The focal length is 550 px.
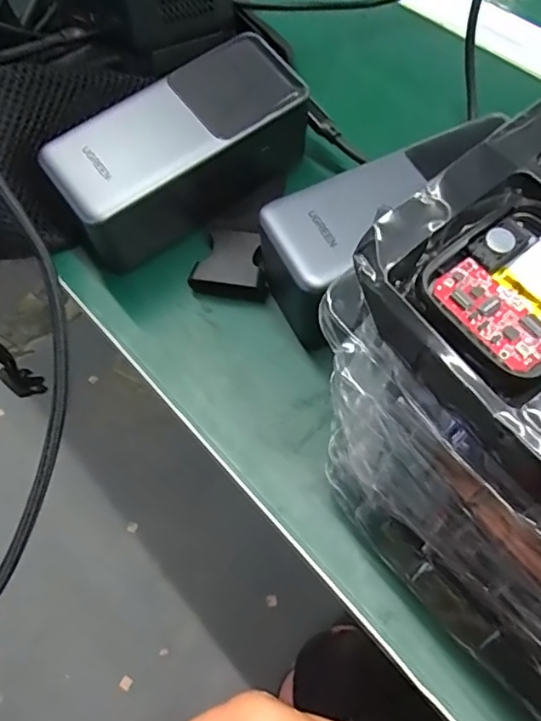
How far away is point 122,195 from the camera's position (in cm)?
25.4

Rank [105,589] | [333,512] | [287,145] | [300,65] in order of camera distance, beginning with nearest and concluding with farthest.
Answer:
1. [333,512]
2. [287,145]
3. [300,65]
4. [105,589]

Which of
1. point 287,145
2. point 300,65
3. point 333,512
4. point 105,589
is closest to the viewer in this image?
point 333,512

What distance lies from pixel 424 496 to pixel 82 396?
3.121 ft

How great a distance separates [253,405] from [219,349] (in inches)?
1.41

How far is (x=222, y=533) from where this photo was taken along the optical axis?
93.7 centimetres

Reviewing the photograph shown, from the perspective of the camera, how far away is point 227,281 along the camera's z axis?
0.896 feet

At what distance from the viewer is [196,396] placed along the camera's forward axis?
263 millimetres

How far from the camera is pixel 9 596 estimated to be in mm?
851

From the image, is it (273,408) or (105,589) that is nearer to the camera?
(273,408)

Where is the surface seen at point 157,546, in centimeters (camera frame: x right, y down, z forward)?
(-18.8, 30.9, 92.2)

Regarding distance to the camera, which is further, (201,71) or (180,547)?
(180,547)

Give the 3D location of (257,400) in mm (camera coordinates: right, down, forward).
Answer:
(-6, 19, 256)

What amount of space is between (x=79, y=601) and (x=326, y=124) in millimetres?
836

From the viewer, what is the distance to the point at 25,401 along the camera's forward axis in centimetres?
100.3

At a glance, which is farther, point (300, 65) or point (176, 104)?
point (300, 65)

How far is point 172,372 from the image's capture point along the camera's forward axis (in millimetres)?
270

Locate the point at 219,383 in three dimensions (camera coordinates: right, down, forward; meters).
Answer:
(-0.024, 0.011, 0.263)

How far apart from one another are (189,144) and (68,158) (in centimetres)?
5.6

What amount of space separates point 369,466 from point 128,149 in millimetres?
182

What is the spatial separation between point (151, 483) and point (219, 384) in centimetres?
72.0

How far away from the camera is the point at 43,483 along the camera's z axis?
0.21m

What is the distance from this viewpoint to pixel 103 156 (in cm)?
25.8
